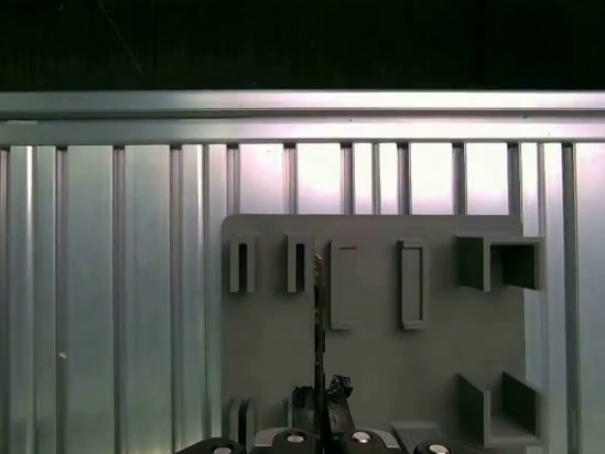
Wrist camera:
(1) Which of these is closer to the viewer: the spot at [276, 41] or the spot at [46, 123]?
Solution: The spot at [46, 123]
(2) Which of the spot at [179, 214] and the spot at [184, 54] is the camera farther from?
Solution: The spot at [184, 54]
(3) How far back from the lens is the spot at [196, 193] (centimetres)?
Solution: Around 30.1 centimeters
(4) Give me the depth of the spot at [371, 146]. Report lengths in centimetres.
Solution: Around 30.8 centimeters
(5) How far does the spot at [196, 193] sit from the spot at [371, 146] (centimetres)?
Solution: Around 12.7 centimeters
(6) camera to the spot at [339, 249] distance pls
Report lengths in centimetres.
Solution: Around 28.9 centimeters
